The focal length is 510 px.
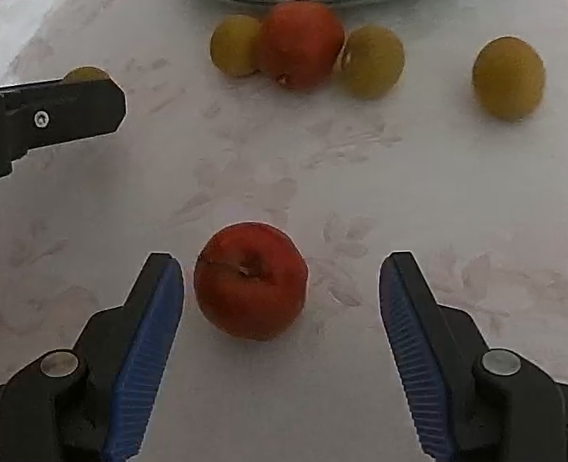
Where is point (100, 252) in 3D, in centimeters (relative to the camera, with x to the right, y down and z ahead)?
(-6.4, 0.9, 17.3)

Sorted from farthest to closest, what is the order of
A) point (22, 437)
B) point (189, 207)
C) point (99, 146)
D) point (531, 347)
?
point (99, 146)
point (189, 207)
point (531, 347)
point (22, 437)

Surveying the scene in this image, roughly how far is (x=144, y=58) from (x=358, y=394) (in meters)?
0.17

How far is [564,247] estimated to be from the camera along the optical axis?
0.447ft

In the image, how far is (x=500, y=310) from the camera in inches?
5.26

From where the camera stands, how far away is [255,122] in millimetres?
185

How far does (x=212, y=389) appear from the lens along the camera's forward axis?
14.3 centimetres

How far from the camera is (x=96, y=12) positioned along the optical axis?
25.0cm

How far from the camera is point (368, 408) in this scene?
13.1 cm

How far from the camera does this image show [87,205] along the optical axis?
0.18 meters

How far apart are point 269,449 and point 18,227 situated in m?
0.13

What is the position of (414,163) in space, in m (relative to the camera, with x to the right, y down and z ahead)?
(0.043, -0.021, 0.162)

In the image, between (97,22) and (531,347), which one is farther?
(97,22)

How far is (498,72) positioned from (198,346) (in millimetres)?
126

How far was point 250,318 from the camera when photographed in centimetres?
13.2

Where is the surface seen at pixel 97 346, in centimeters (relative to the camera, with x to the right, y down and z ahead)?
(-3.3, 2.2, 8.8)

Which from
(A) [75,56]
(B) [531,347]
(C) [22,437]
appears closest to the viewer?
(C) [22,437]

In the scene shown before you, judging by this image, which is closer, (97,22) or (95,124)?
(95,124)

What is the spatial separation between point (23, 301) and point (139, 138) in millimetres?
78

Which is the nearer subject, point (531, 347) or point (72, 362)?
point (72, 362)

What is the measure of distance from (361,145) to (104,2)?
0.585ft

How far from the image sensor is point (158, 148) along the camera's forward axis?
18.9 cm

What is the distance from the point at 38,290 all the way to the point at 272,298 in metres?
0.09
